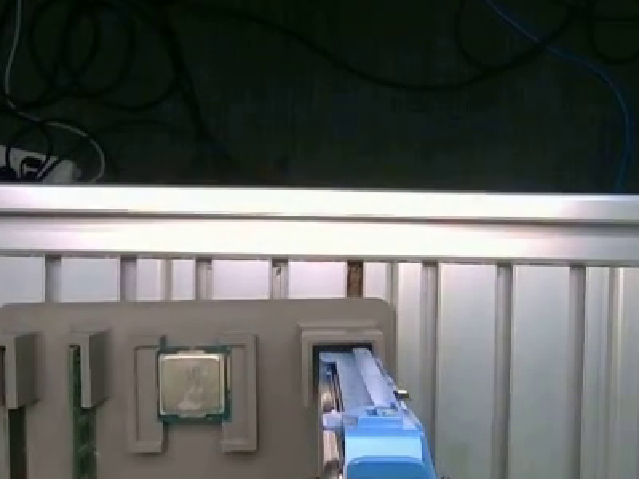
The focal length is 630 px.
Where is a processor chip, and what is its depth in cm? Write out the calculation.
Position in the image: (192, 374)
Endpoints: (193, 348), (193, 419)
Span in pixels = 419 - 348 = 71 px
Physical span ~ 3.5 cm
Depth = focal length * physical span / span in pixels = 630 * 3.5 / 71 = 31.1 cm
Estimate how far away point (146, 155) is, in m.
1.13
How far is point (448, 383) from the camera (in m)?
0.34
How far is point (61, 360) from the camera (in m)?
0.32
